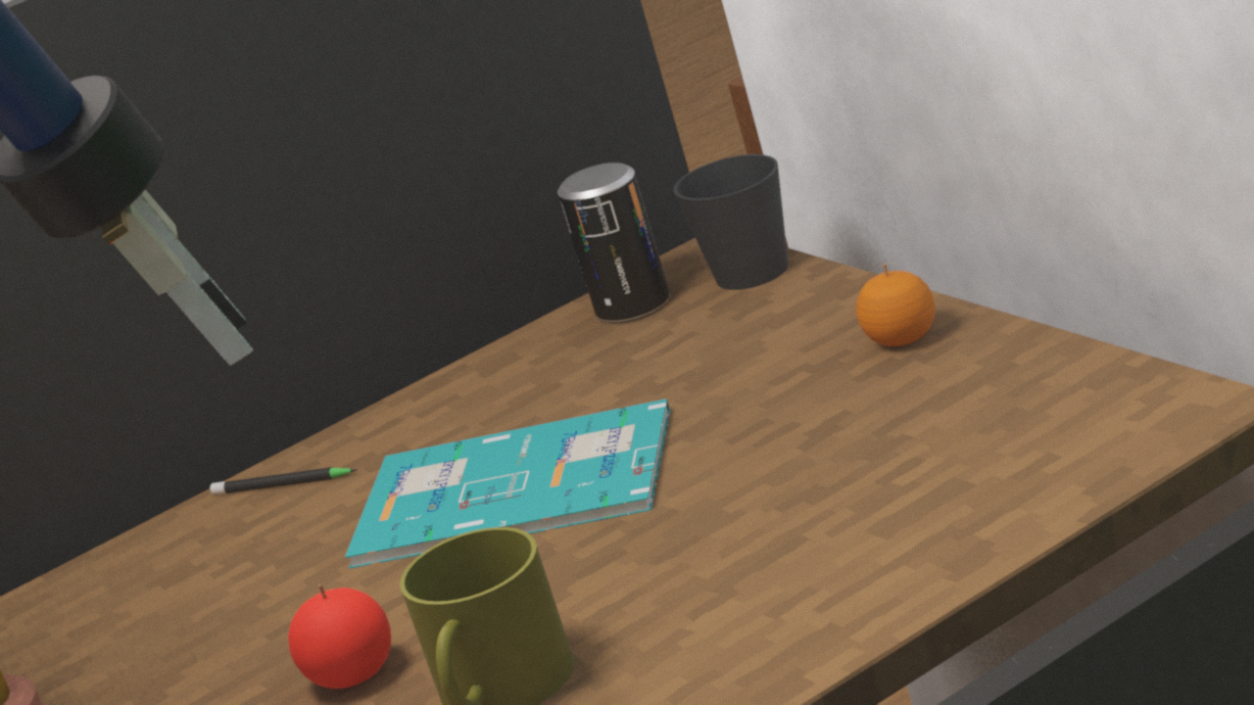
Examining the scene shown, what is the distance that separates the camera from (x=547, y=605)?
156.5 centimetres

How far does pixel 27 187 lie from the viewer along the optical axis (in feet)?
4.067

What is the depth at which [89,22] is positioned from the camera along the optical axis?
75.37 inches

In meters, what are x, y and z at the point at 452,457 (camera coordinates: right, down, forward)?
(-0.135, 0.081, 1.906)

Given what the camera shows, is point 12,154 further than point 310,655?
No

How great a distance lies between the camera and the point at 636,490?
1.772 m

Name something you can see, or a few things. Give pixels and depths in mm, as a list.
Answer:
- mug (492, 626): 1537 mm
- book (513, 482): 1838 mm

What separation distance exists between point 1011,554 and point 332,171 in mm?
739

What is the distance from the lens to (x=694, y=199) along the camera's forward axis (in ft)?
6.682

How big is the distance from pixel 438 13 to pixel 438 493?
44.7 cm

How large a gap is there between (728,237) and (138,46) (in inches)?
19.66

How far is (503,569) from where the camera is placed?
1.616m

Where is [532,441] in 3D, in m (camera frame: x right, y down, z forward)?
(-0.072, 0.068, 1.894)

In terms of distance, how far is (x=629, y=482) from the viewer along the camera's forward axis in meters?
1.786

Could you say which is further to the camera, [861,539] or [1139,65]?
[1139,65]

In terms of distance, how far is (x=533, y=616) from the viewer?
1.552 metres

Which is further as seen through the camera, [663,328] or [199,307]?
[663,328]

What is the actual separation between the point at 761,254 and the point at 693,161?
9.180ft
